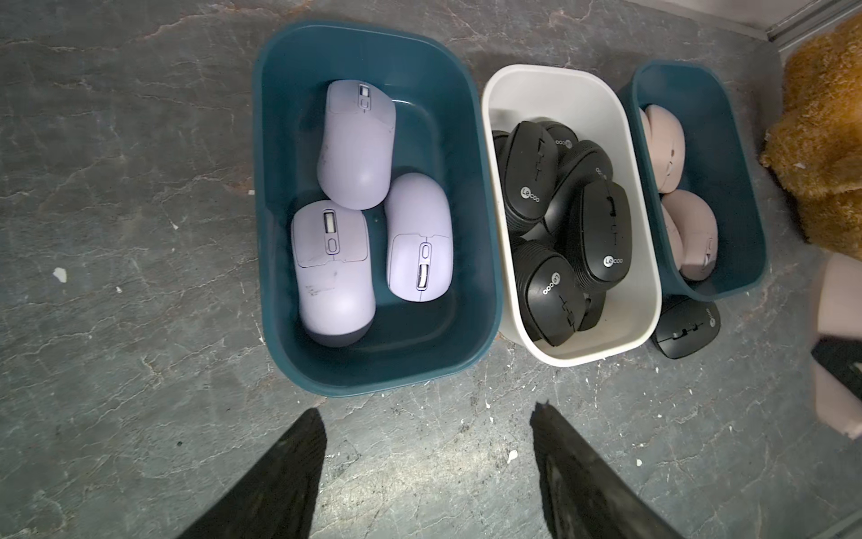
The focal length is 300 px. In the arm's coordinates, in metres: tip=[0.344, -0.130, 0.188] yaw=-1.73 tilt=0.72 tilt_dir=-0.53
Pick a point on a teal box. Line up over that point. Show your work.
Teal box: pixel (373, 373)
Going straight down, the gripper lands at: (375, 367)
Gap right in the image ≈ -0.001 m
Gap up in the image ≈ -0.003 m
Image right, in the arm's axes = (cos(yaw), sin(yaw)) = (cos(-1.73), sin(-1.73)) = (-0.159, -0.987)
Image up, in the arm's axes = (-sin(yaw), cos(yaw)) = (0.987, -0.159)
Move = gap right × image right + gap up × image up = -0.001 × (-0.159, -0.987) + (-0.003) × (0.987, -0.159) = (-0.003, 0.001) m
Target = tip + move = (0.344, -0.130) + (-0.003, 0.001) = (0.341, -0.129) m
Length of the move = √((-0.003)² + 0.001²) = 0.003 m
Already lined up (within 0.02 m)? 0.003 < 0.02, so yes
